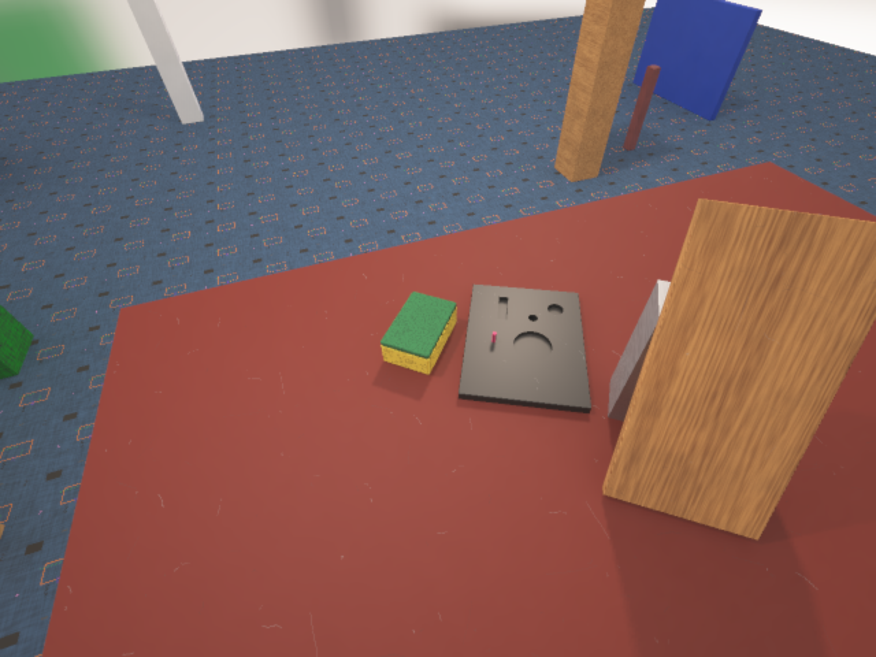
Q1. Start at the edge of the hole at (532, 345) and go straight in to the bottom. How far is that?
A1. about 0.5 centimeters

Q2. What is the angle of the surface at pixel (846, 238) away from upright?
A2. about 28°

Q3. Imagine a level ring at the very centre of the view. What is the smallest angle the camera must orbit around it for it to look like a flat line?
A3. about 47°

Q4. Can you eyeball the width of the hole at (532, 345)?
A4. about 4.3 centimeters

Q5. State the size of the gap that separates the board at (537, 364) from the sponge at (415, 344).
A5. about 1.4 centimeters

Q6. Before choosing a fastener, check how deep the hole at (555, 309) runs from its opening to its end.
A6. about 0.6 centimeters

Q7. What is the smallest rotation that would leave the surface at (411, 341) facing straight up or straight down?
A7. about 0°

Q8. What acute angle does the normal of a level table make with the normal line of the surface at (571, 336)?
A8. about 0°

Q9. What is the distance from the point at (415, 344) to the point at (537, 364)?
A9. about 13.1 centimeters

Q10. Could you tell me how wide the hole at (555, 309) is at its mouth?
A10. about 1.9 centimeters

